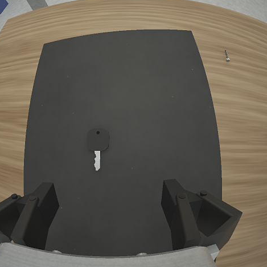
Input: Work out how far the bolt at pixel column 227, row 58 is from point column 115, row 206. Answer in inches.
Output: approximately 10.6 inches
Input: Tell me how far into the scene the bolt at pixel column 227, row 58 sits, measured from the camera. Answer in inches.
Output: approximately 8.4 inches
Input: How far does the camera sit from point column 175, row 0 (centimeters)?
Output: approximately 25.4 centimeters
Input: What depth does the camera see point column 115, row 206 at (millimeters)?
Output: approximately 180 millimeters
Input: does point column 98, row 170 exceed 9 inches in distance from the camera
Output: no
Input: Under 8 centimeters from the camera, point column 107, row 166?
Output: no
